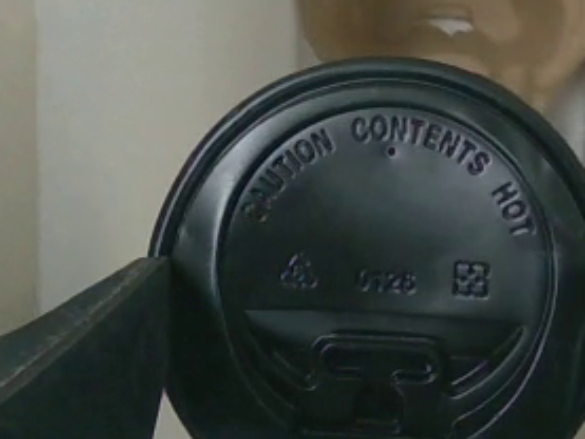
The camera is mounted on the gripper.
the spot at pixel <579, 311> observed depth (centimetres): 13.8
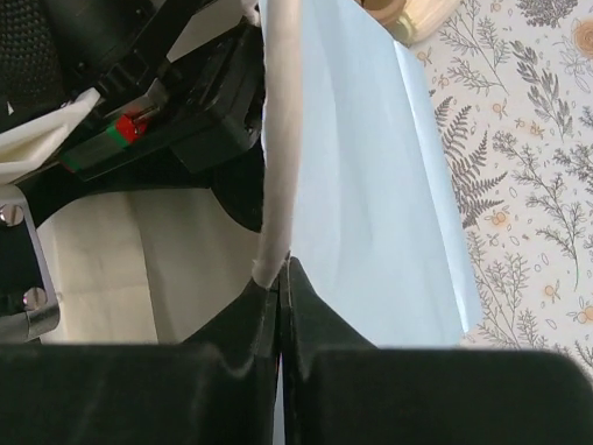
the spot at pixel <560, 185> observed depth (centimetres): 43.4
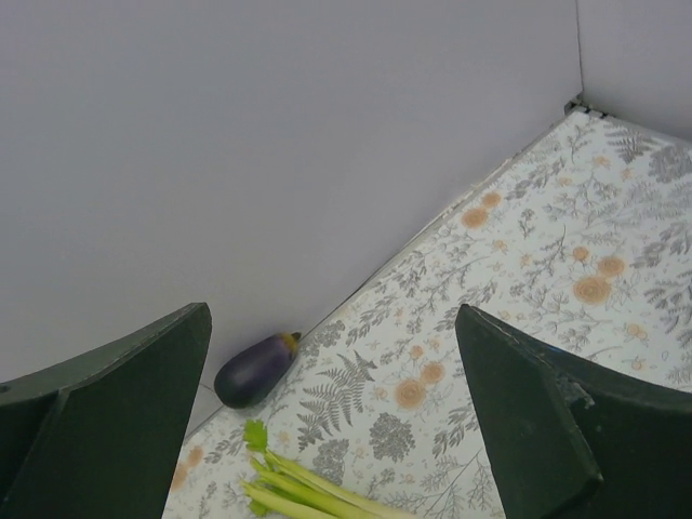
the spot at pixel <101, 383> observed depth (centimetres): 8.3
